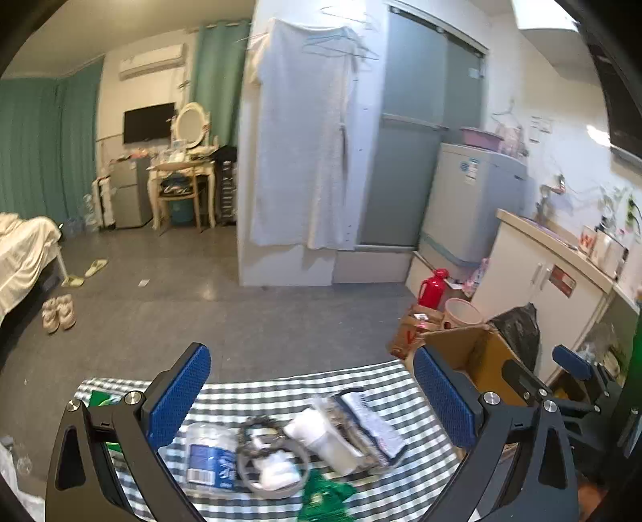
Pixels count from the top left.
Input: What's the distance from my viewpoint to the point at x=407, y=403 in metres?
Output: 0.320
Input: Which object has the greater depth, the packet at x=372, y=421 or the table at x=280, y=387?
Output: table
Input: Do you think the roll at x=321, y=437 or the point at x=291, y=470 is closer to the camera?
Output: point at x=291, y=470
